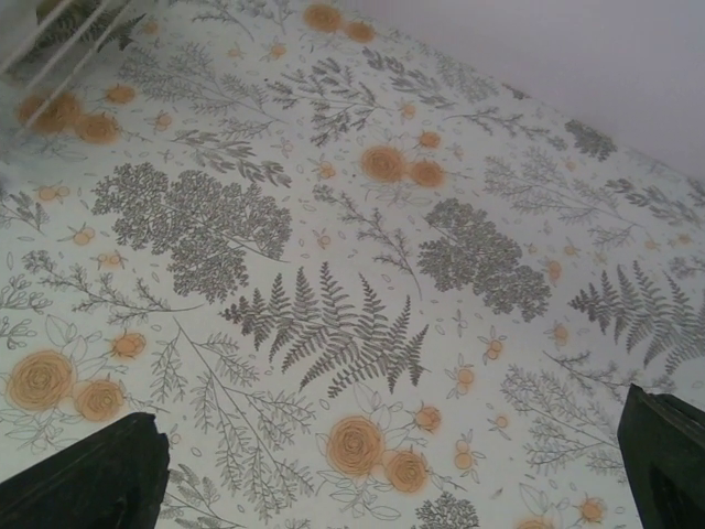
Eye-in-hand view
**Question:** Tell me how far into the scene pixel 477,359 sits, measured from the camera. Give it in meters. Number only.
**Answer:** 0.369

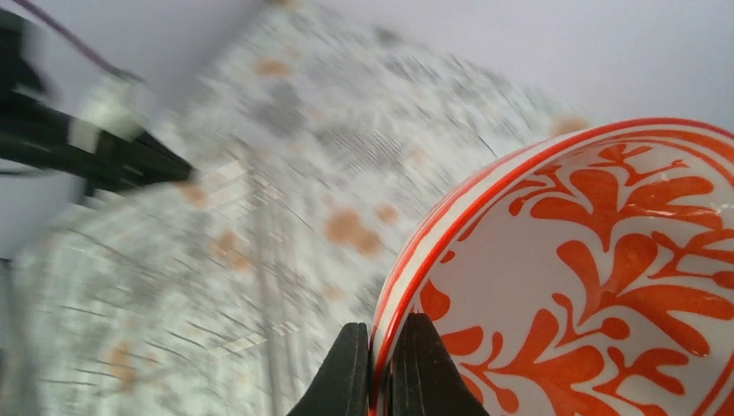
**Question:** Tell me how far into the scene pixel 74,393 sits, measured from the camera. Give it in meters. Number only.
**Answer:** 0.482

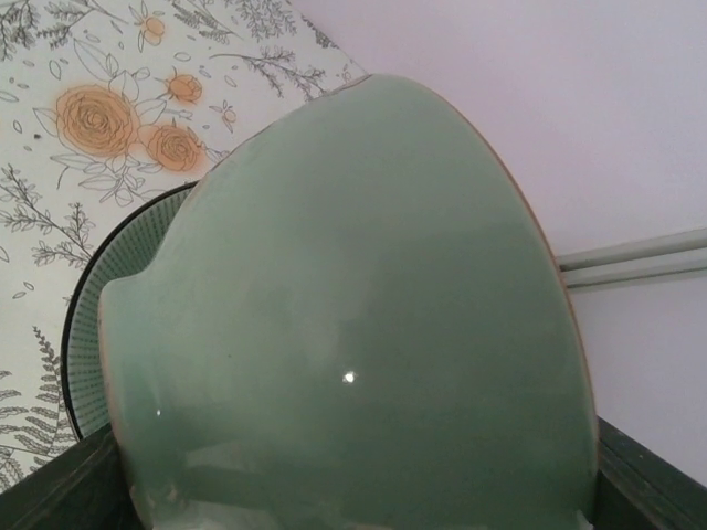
**Question:** Tell me how far into the scene pixel 98,496 sits, measured from the camera. Give it in meters. Number only.
**Answer:** 0.058

